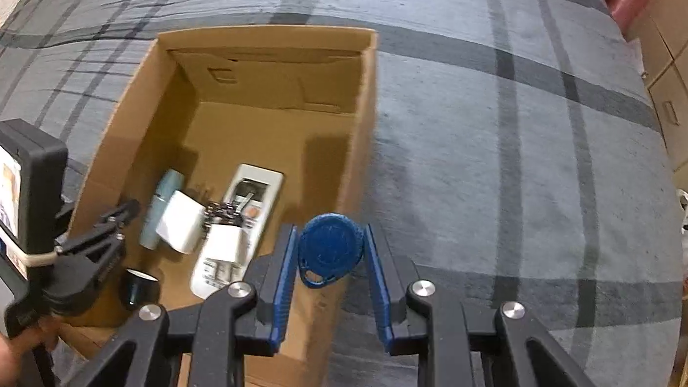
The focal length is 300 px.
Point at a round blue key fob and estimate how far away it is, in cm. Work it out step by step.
Pixel: (329, 249)
Endpoints: (331, 212), (331, 283)
Span in pixels = 283 − 212 = 71 px
True span ≈ 3.0 cm
Depth = focal length × true span ÷ span in pixels = 300 × 3.0 ÷ 71 = 12.7 cm
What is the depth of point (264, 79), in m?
0.289
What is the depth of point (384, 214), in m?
0.272
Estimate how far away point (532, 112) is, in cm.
31.5
